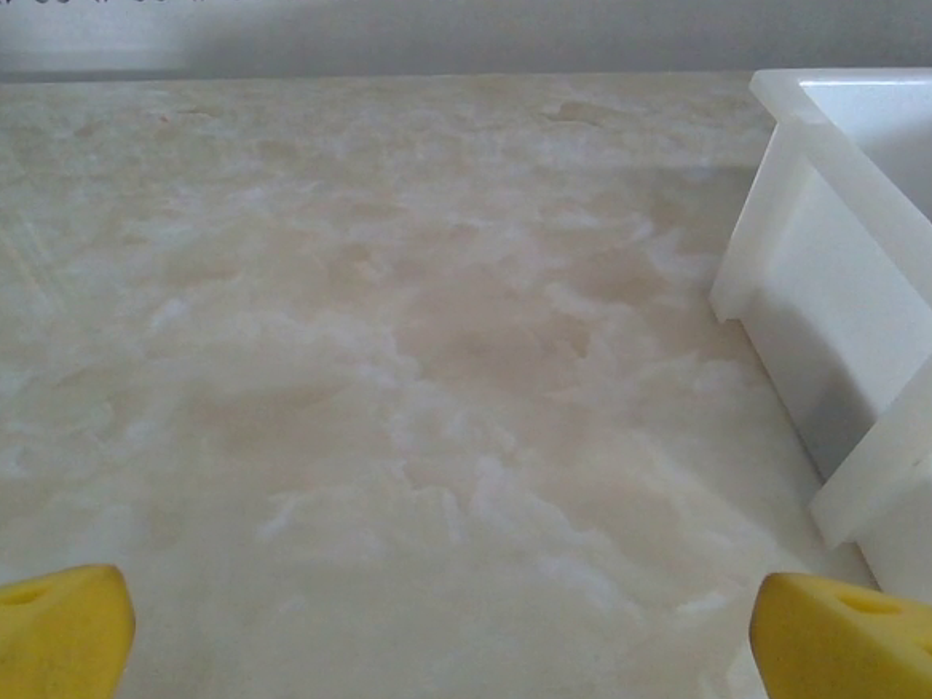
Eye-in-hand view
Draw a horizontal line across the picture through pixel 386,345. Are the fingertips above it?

No

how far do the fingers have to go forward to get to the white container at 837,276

9.9 cm

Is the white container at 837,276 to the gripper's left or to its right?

Right

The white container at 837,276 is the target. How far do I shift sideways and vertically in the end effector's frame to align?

Right 11.1 cm, up 2.0 cm

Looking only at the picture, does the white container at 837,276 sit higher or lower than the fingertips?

Higher

